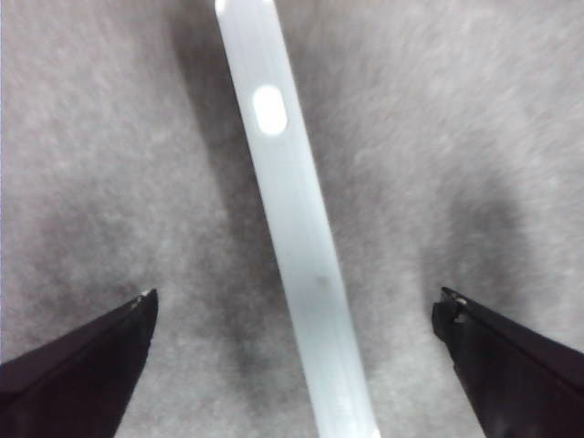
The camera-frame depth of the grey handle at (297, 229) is 5 inches.
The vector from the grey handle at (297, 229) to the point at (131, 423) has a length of 3 inches.
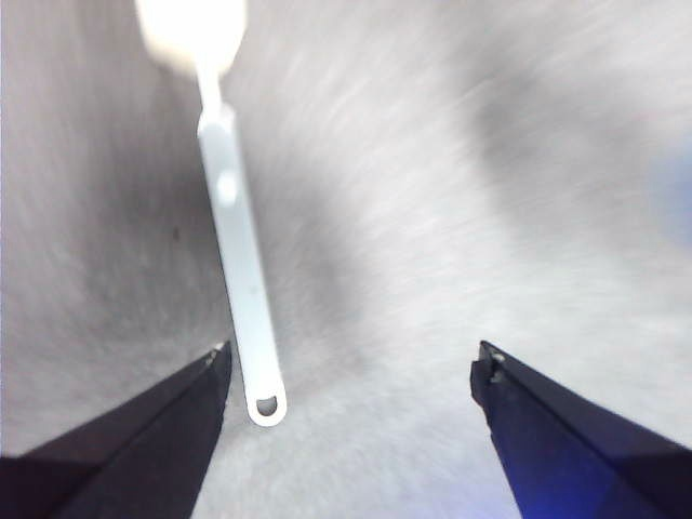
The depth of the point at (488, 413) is 5 inches.
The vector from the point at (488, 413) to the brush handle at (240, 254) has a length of 7 inches.
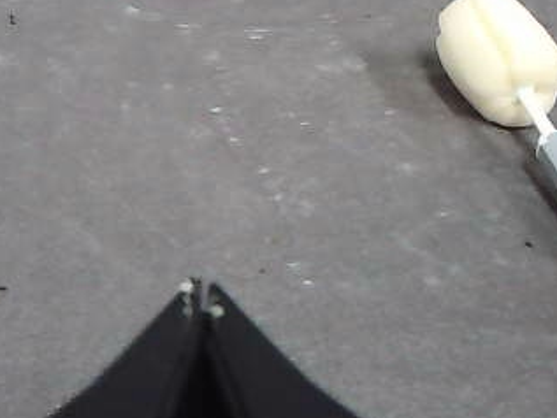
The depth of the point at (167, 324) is 4 inches.
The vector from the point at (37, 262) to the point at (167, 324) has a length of 8 inches.
